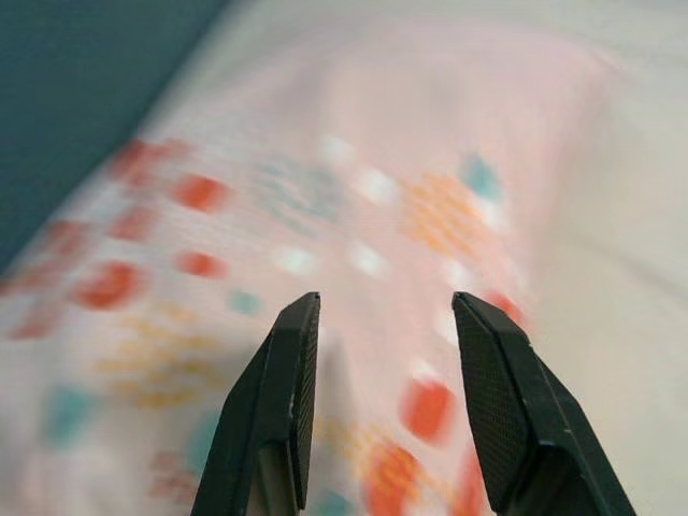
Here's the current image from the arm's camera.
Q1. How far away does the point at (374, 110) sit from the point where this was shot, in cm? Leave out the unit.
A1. 30

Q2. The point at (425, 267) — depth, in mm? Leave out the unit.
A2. 253

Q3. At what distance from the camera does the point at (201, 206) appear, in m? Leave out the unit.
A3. 0.28

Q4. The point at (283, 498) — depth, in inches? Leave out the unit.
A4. 3

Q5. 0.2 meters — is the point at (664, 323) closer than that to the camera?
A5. no

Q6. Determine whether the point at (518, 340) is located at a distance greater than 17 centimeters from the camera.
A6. no

